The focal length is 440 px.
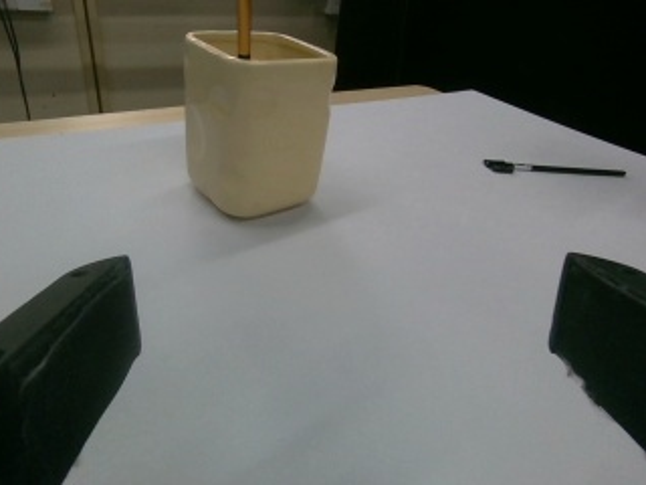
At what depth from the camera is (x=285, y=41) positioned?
32.0cm

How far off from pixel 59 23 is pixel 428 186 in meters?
1.284

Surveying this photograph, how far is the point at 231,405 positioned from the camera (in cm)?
19.1

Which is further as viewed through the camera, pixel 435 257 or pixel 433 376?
pixel 435 257

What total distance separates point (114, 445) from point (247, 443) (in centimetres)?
5.2

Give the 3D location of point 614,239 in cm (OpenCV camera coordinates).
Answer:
(23.9, -0.2, 36.9)

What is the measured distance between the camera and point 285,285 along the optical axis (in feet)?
0.859

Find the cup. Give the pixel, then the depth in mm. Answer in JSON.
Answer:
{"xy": [259, 120], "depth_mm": 265}

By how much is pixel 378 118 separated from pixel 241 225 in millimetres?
297

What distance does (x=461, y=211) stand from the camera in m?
0.373

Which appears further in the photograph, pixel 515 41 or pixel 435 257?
pixel 515 41

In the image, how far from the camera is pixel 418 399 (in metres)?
0.209

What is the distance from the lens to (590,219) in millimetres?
395

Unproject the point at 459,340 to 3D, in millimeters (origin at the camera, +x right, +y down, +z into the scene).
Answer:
(75, 54, 246)

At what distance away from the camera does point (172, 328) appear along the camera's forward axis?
0.221 metres

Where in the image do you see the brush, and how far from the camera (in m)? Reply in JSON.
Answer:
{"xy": [556, 166], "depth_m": 0.473}

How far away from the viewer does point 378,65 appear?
1.509m

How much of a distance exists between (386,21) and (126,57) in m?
0.844

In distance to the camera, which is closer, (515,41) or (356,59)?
(515,41)
